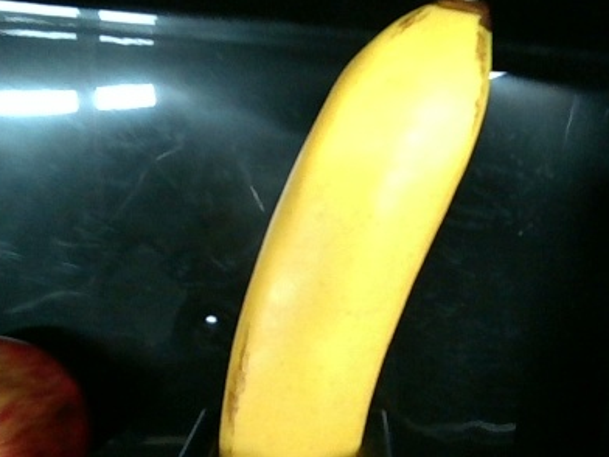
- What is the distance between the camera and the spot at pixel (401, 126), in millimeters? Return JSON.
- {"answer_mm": 126}
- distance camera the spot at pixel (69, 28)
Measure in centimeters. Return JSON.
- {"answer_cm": 21.3}
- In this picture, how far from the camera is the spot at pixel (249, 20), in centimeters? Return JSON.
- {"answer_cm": 20.7}
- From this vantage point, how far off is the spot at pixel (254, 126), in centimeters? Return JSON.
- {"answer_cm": 21.3}
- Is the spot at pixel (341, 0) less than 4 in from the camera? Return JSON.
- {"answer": false}
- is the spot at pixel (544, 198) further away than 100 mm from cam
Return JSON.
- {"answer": true}
